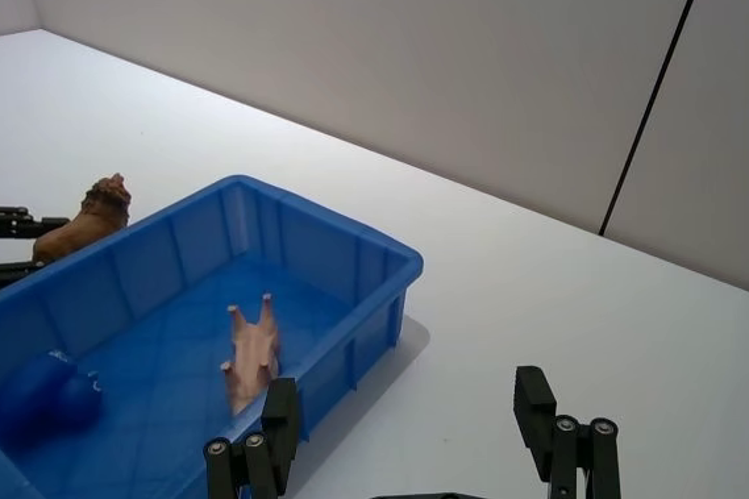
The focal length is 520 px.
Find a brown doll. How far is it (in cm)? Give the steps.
Location: (102, 216)
Edge pixels: (36, 241), (129, 195)
Apparent size = sqrt((129 - 36)^2 + (241 - 195)^2) = 104 px
True size: about 7.4 cm
Distance = focal length * true size / apparent size = 520 * 7.4 / 104 = 37.0 cm
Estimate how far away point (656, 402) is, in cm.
35.7
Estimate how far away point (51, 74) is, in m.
0.715
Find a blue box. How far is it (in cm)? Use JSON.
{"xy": [108, 497], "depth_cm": 27.4}
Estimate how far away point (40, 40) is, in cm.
80.3
